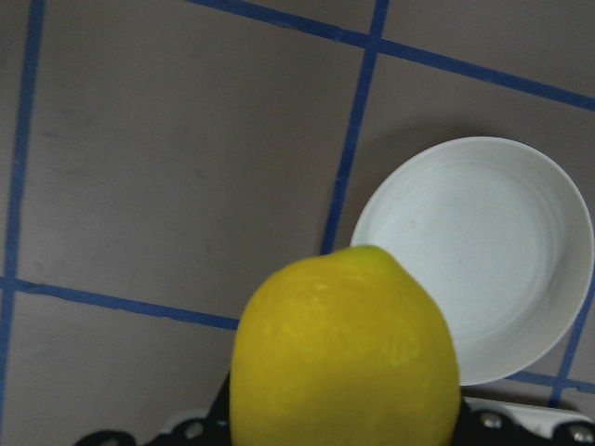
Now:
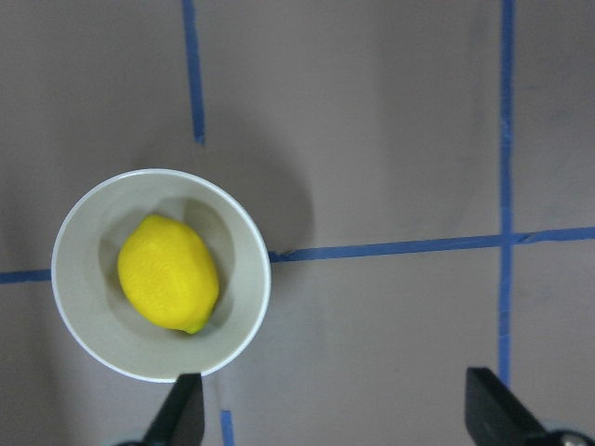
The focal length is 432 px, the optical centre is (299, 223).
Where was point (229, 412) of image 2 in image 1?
out of view
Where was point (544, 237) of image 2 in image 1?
[102, 300]
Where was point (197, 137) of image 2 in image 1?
out of view
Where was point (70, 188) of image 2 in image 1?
out of view
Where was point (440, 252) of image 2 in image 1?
out of view
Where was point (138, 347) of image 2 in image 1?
out of view
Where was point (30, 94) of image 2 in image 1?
out of view
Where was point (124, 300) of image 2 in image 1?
out of view
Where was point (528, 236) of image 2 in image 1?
[86, 296]
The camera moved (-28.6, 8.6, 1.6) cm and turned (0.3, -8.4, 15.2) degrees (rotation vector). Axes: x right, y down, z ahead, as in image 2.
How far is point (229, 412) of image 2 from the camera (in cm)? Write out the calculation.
In image 1: out of view, so can't triangulate
Estimated depth ~ 38.6 cm
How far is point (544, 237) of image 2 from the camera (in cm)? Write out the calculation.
In image 1: (102, 300)
Lens distortion: small
Corrected for the turn = (102, 300) rotated by (-0.3, 8.4, -15.2) degrees = (199, 337)
Parallax in x = 199 - 544 = -345 px
Pixels from centre = 199 - 299 = -100 px
Depth = (focal length * move right - pixels from centre * move ahead) / parallax = (432 * (-28.6) - (-100) * 1.6) / (-345) = (-12355.2 - (-160)) / (-345) = -12195.2 / (-345) = 35.3 cm
